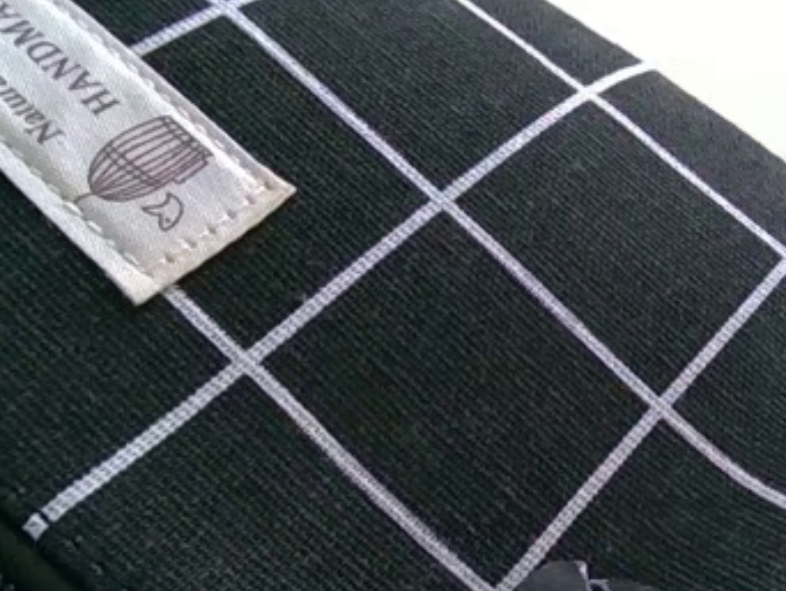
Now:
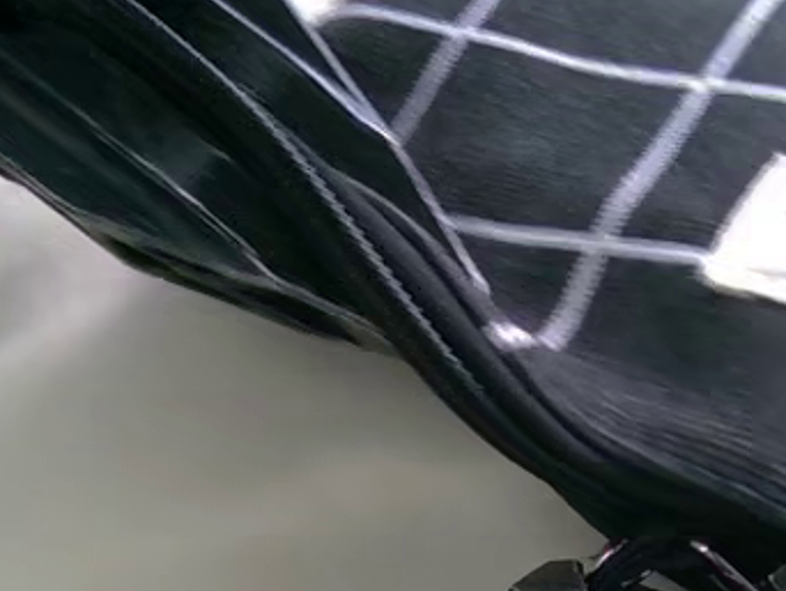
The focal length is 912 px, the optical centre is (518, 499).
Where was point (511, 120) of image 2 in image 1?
out of view
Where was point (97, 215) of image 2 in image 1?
out of view
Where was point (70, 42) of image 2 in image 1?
out of view
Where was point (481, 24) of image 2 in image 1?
out of view
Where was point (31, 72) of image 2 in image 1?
out of view
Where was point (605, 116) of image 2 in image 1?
out of view
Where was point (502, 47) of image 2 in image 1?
out of view
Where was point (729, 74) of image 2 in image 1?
out of view
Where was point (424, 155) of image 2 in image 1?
out of view
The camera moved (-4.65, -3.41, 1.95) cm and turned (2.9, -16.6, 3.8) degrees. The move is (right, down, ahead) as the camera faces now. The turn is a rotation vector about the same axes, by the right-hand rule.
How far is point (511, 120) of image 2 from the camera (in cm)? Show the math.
Same point in image 1: out of view, so can't triangulate
Estimated depth ≈ 11.7 cm
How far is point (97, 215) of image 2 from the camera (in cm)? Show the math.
Same point in image 1: out of view, so can't triangulate
Estimated depth ≈ 9.7 cm
